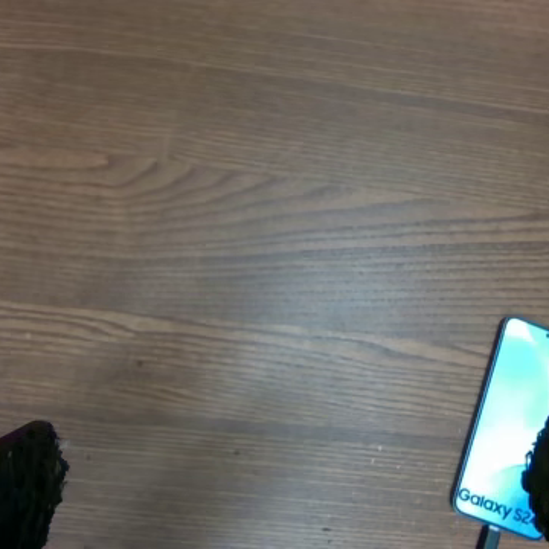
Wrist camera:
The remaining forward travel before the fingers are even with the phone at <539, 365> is 256 millimetres.
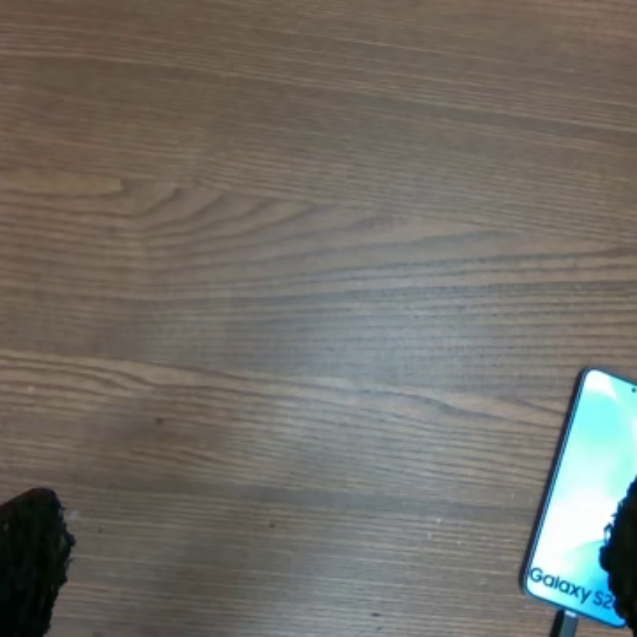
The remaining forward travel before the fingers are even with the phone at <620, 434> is 250 millimetres.
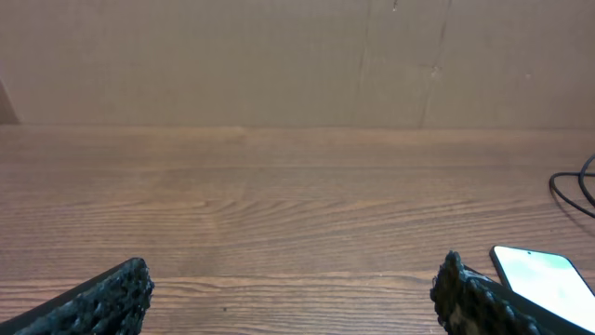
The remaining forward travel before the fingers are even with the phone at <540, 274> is 153 millimetres.
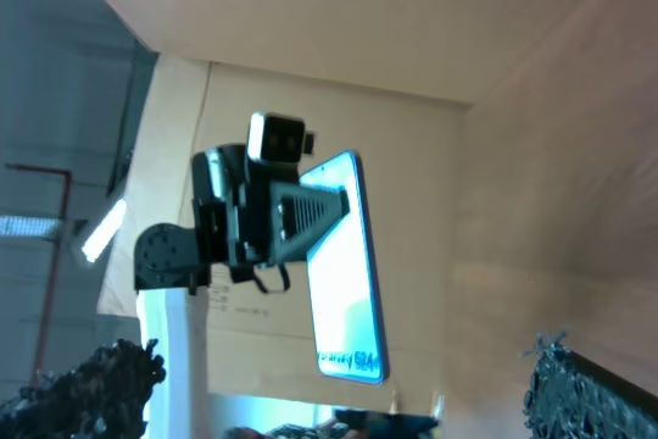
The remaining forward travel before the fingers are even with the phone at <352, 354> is 135 millimetres.
